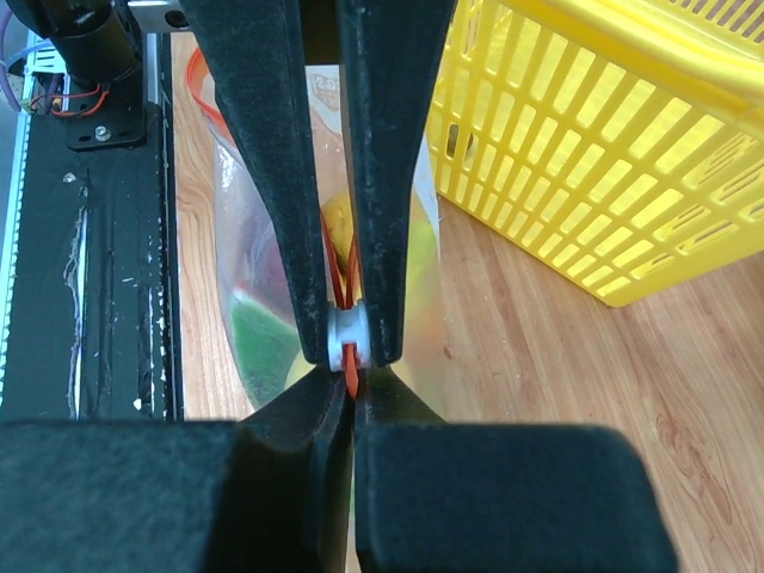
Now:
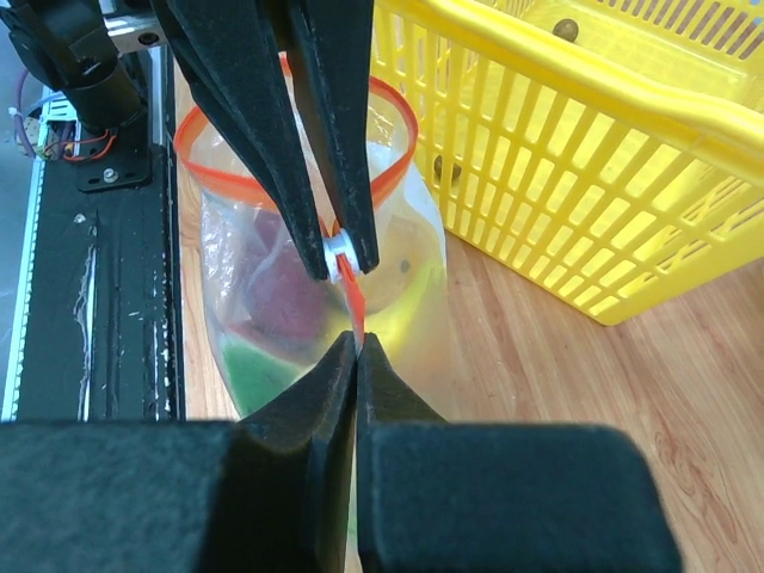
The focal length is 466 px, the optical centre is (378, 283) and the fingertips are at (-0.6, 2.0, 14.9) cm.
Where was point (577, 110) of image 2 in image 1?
[615, 76]
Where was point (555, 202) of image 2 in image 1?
[576, 177]
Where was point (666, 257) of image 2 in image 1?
[686, 237]
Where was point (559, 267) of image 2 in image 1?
[571, 246]
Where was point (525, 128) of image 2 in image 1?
[555, 96]
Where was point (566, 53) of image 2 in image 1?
[616, 10]
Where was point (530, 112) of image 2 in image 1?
[563, 79]
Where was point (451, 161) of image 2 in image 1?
[468, 131]
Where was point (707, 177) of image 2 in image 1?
[748, 152]
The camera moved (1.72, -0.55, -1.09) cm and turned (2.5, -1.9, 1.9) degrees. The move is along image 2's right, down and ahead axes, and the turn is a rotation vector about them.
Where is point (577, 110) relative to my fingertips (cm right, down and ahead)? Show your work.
Match in image 1: (615, 76)
Lens distortion: small
Without the rotation = (615, 76) rotated by (-2.5, 1.9, -1.9) degrees = (623, 89)
Disparity in x = 623 - 577 = 46 px
Pixels from centre = 623 - 378 = 245 px
Depth = (focal length * move right - pixels from centre * move ahead) / disparity = (466 * 1.72 - 245 * (-1.09)) / 46 = (801.52 - (-267.05)) / 46 = 1068.57 / 46 = 23.2 cm
Right of the camera ~ 10.0 cm
Down from the camera ~ -8.8 cm
Offset = (right, down, depth) - fingertips = (10.0, -8.8, 23.2) - (-0.6, 2.0, 14.9) = (10.6, -10.8, 8.3) cm
If I closed now, would that point be between the fingertips? no
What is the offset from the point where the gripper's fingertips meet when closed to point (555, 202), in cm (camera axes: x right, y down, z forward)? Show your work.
Match in image 1: (576, 177)
Lens distortion: small
Without the rotation = (576, 177) rotated by (-2.5, 1.9, -1.9) degrees = (589, 190)
Disparity in x = 589 - 555 = 34 px
Pixels from centre = 589 - 378 = 211 px
Depth = (focal length * move right - pixels from centre * move ahead) / disparity = (466 * 1.72 - 211 * (-1.09)) / 34 = (801.52 - (-229.99)) / 34 = 1031.51 / 34 = 30.3 cm
Right of the camera = (x - centre x) * depth / focal length = (555 - 378) * 30.3 / 466 = 11.5 cm
Down from the camera = (y - centre y) * depth / focal length = (202 - 283) * 30.3 / 466 = -5.3 cm
Offset = (right, down, depth) - fingertips = (11.5, -5.3, 30.3) - (-0.6, 2.0, 14.9) = (12.1, -7.3, 15.4) cm
If I closed now, would that point be between the fingertips? no
